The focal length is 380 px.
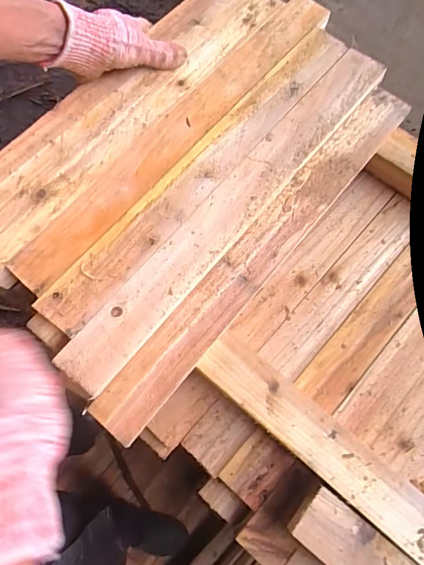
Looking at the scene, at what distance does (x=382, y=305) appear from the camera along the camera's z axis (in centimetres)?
45.7

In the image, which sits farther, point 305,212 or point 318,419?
point 305,212

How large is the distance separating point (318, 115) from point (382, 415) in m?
0.345

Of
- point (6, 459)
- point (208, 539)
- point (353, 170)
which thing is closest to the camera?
point (6, 459)

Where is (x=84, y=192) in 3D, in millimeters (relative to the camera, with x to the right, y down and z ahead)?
(-135, -95, 405)

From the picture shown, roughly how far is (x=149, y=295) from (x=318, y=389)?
0.218 m

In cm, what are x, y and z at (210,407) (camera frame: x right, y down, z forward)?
(-0.2, 13.8, 42.1)

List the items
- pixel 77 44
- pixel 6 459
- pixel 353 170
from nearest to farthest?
pixel 6 459
pixel 77 44
pixel 353 170

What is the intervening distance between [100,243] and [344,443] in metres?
0.314

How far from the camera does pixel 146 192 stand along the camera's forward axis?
401 millimetres

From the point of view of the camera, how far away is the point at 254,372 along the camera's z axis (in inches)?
15.45

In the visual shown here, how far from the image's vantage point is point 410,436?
41.9 centimetres

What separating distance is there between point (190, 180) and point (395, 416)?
13.48 inches

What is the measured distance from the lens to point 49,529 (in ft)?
0.815

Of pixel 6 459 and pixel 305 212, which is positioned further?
pixel 305 212

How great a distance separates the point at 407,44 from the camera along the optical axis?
5.725 feet

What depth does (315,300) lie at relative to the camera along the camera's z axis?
18.02 inches

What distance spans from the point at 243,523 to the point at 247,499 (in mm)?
24

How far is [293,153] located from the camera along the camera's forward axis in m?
0.421

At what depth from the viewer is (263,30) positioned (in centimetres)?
47.8

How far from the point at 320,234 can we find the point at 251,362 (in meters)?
0.191

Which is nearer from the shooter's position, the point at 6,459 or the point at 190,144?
the point at 6,459

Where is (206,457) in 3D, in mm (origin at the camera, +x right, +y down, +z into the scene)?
(-6, 187, 408)
